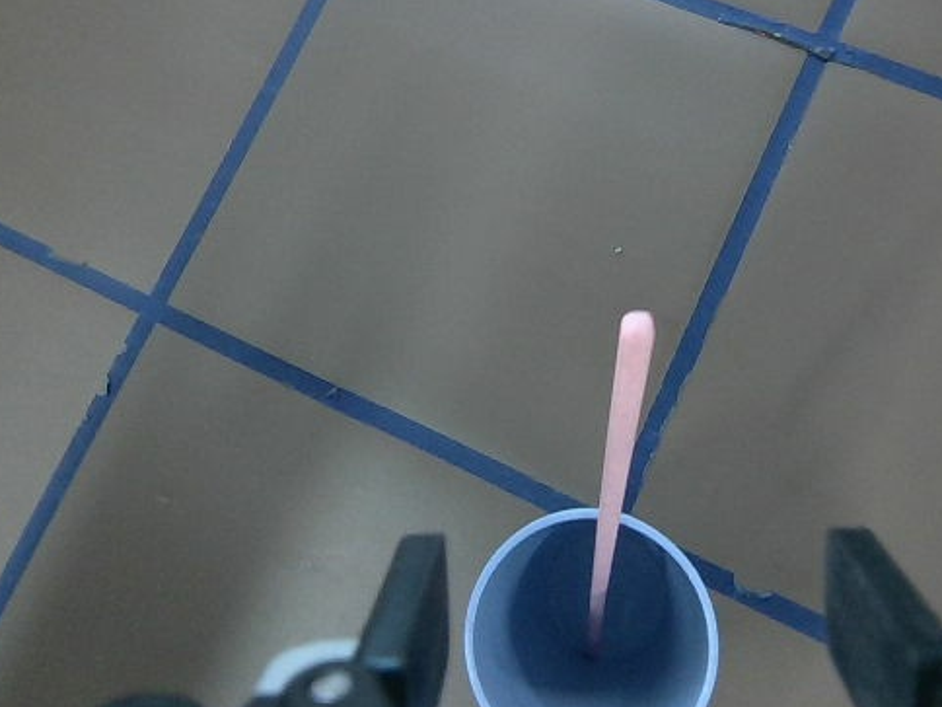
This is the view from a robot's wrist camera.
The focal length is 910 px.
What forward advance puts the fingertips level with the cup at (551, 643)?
Roughly 19.2 cm
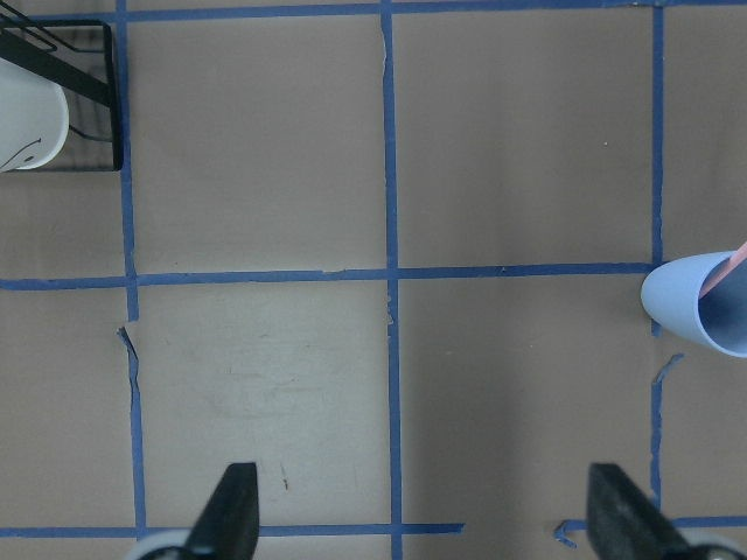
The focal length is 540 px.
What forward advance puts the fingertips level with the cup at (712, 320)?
Roughly 31.1 cm
